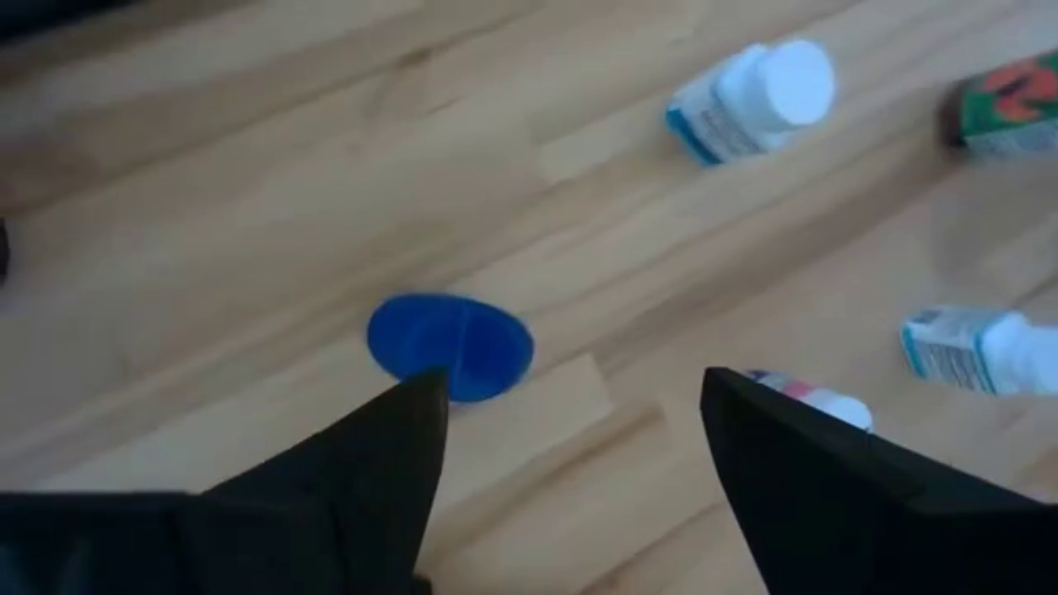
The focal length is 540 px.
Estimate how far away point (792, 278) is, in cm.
35.4
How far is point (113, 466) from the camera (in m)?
0.254
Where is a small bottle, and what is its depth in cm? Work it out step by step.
Location: (1000, 106)
Endpoints: (998, 68), (998, 157)
Size in pixels = 157 - 68 = 89 px
Actual size ≈ 5.8 cm
Depth = focal length * actual size / size in pixels = 540 * 5.8 / 89 = 35.2 cm
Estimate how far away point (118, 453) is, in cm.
25.4
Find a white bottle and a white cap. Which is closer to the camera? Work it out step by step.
White bottle: pixel (976, 347), depth ≈ 33.3 cm
White cap: pixel (791, 80), depth ≈ 24.6 cm
Comparison: 24.6 < 33.3
Closer: white cap
